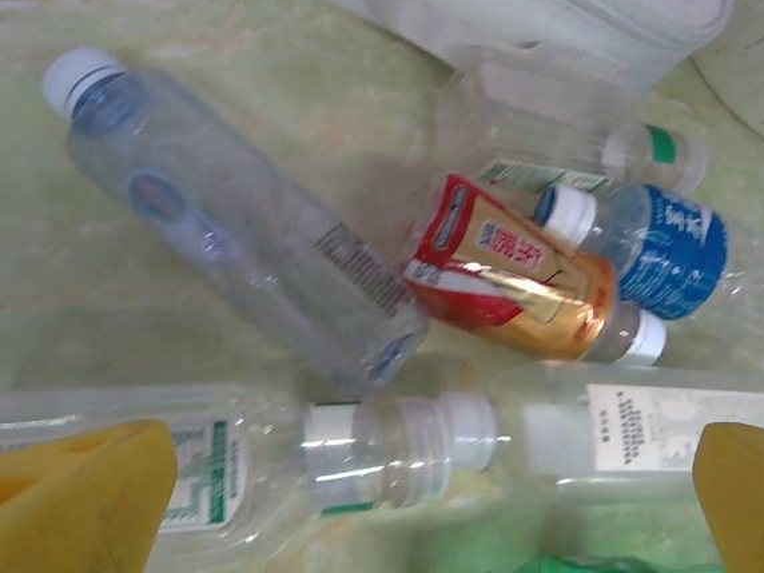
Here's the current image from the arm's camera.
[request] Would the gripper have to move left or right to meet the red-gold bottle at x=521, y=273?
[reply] Hmm, right.
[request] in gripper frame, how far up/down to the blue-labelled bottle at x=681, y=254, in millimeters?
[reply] Go 51 millimeters down.
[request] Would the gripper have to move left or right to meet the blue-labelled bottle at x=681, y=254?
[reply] Hmm, right.
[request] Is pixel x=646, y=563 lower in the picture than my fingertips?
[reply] Yes.
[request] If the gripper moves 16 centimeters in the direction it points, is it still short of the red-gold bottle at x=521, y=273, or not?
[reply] no
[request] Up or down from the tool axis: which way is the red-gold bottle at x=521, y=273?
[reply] Shift down.
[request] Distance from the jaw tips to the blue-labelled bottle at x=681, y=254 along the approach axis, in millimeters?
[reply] Approximately 152 millimeters.
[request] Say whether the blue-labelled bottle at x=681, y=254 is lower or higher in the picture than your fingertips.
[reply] The blue-labelled bottle at x=681, y=254 is higher in the picture.
